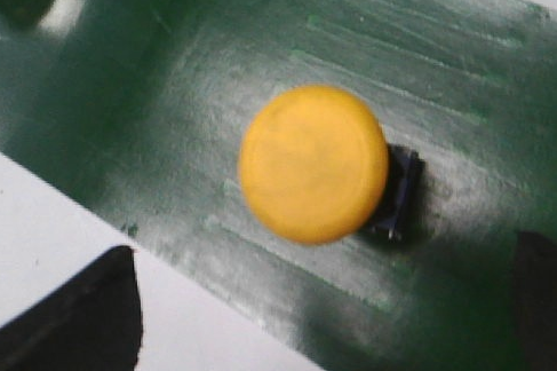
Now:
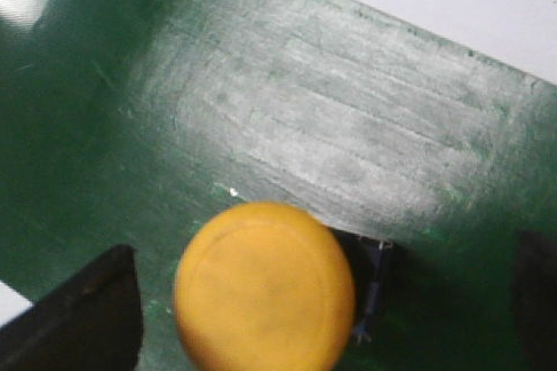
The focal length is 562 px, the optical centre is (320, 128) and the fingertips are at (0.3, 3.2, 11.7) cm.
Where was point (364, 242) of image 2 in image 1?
[395, 149]
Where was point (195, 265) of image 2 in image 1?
[257, 134]
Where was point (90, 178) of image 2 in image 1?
[152, 110]
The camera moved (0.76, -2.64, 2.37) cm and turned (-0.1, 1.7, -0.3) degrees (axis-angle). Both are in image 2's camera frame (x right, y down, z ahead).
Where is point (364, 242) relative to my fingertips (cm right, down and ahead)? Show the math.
In image 1: (395, 149)
Lens distortion: small
With the camera's turn undone = (395, 149) rotated by (0.1, -1.7, 0.3) degrees = (378, 148)
Parallax in y = 148 - 242 = -94 px
Pixels from centre = 148 - 128 = 20 px
Depth = (focal length * move down - pixels from centre * move ahead) / parallax = (562 * (-2.64) - 20 * 2.37) / (-94) = (-1483.68 - 47.4) / (-94) = -1531.08 / (-94) = 16.3 cm
Right of the camera = (x - centre x) * depth / focal length = (364 - 320) * 16.3 / 562 = 1.3 cm
Down from the camera = (y - centre y) * depth / focal length = (242 - 128) * 16.3 / 562 = 3.3 cm
Offset = (right, down, depth) - fingertips = (1.3, 3.3, 16.3) - (0.3, 3.2, 11.7) = (1.0, 0.1, 4.6) cm
Would the fingertips close on that exact spot? no
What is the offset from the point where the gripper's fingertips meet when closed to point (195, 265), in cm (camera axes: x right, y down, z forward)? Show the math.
In image 1: (257, 134)
Lens distortion: small
With the camera's turn undone = (257, 134) rotated by (0.1, -1.7, 0.3) degrees = (240, 133)
Parallax in y = 133 - 265 = -132 px
Pixels from centre = 133 - 128 = 5 px
Depth = (focal length * move down - pixels from centre * move ahead) / parallax = (562 * (-2.64) - 5 * 2.37) / (-132) = (-1483.68 - 11.85) / (-132) = -1495.53 / (-132) = 11.3 cm
Right of the camera = (x - centre x) * depth / focal length = (195 - 320) * 11.3 / 562 = -2.5 cm
Down from the camera = (y - centre y) * depth / focal length = (265 - 128) * 11.3 / 562 = 2.8 cm
Offset = (right, down, depth) - fingertips = (-2.5, 2.8, 11.3) - (0.3, 3.2, 11.7) = (-2.8, -0.4, -0.4) cm
Would the fingertips close on that exact spot? maybe
